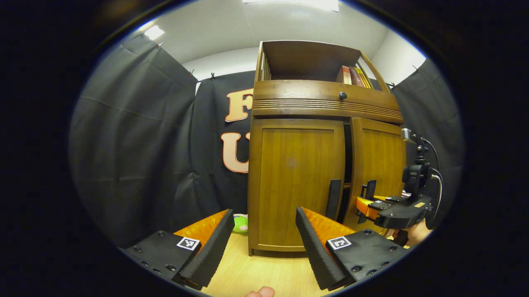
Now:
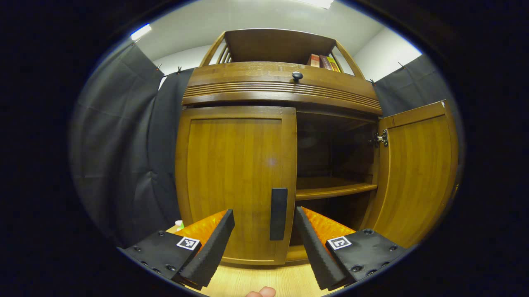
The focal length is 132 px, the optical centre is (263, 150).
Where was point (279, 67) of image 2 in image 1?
[327, 86]
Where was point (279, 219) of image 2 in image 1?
[333, 204]
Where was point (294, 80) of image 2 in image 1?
[340, 98]
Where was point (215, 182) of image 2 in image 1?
[284, 178]
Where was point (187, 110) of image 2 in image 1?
[257, 120]
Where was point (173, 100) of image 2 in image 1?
[212, 105]
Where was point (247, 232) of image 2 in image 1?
hidden
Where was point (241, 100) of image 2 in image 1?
[302, 114]
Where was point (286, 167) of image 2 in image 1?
[337, 165]
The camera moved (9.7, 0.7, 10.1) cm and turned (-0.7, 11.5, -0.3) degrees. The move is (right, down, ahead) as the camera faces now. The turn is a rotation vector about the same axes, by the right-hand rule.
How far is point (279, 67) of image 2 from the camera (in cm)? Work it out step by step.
Same point in image 1: (327, 86)
Lens distortion: too large to triangulate
Depth by eye ~ 28.8 cm
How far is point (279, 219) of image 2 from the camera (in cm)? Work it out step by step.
Same point in image 1: (333, 204)
Lens distortion: too large to triangulate
Depth by eye ~ 23.3 cm
